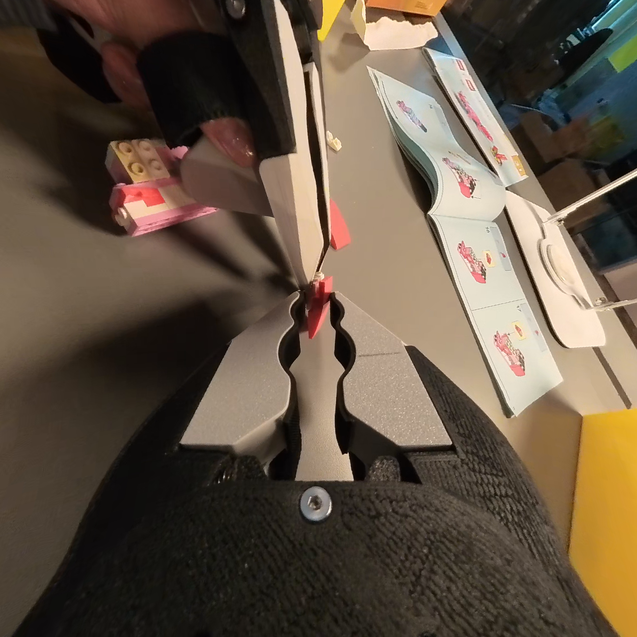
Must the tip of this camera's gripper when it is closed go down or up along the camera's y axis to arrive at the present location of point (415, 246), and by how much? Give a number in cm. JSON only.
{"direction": "up", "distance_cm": 5.1}

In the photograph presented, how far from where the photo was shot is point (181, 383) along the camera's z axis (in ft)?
0.391

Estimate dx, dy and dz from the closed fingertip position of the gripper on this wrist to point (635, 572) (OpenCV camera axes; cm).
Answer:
(20.4, 17.7, 1.9)

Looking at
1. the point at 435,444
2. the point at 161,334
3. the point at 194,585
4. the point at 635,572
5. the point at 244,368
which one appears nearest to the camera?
the point at 194,585

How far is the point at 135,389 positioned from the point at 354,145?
248 millimetres

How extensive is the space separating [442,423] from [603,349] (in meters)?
0.482

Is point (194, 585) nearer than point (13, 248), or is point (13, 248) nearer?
point (194, 585)

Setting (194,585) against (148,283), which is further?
(148,283)

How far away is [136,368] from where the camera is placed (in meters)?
0.113

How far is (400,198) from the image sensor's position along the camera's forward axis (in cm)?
24.8

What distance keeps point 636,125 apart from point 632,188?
70.7cm

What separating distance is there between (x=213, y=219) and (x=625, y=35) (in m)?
5.948

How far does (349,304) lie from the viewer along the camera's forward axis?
120 mm

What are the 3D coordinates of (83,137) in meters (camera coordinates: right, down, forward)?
(-0.115, -0.089, 0.131)

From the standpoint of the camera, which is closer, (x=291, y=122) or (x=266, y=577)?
(x=266, y=577)

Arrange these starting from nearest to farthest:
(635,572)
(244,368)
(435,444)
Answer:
(435,444), (244,368), (635,572)

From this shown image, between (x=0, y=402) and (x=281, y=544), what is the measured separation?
0.370 feet

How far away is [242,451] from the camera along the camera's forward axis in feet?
0.211

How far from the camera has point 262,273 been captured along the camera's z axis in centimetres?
15.6

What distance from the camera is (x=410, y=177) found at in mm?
269

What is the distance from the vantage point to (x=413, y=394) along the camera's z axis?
0.077 meters

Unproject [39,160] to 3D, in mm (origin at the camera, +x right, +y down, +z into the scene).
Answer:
(-124, -70, 119)

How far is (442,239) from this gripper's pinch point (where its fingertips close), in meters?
0.165

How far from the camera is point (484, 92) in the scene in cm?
49.0

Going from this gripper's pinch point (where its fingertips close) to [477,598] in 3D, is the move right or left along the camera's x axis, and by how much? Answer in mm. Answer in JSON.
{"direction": "right", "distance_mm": 24}

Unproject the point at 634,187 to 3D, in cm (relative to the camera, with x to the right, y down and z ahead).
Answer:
(339.8, -140.7, 287.4)

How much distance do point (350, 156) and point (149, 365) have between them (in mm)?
223
